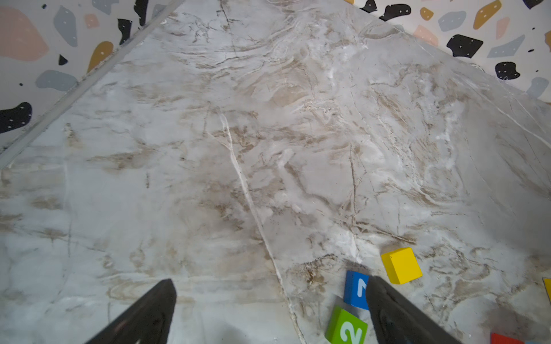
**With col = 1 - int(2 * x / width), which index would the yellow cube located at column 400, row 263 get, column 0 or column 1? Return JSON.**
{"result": "column 0"}

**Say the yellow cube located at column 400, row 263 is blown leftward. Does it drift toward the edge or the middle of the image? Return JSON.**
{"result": "the middle"}

